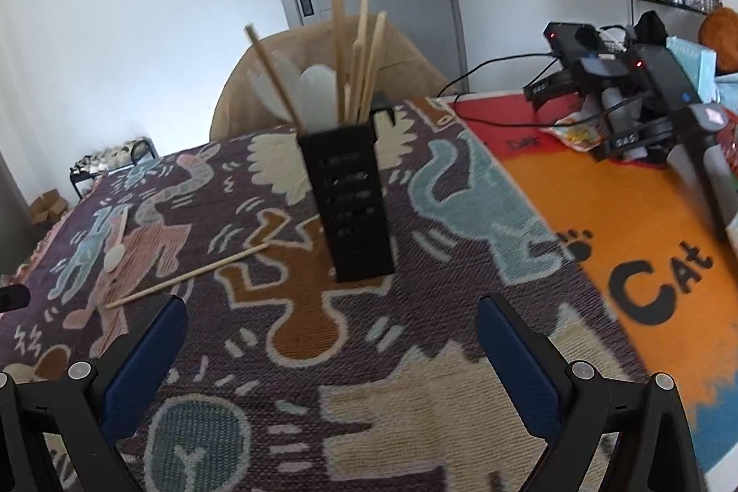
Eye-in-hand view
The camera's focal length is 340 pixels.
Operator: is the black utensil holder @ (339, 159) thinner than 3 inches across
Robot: yep
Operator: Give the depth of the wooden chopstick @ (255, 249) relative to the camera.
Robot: 12.4 inches
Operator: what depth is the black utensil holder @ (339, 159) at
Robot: 8.2 inches
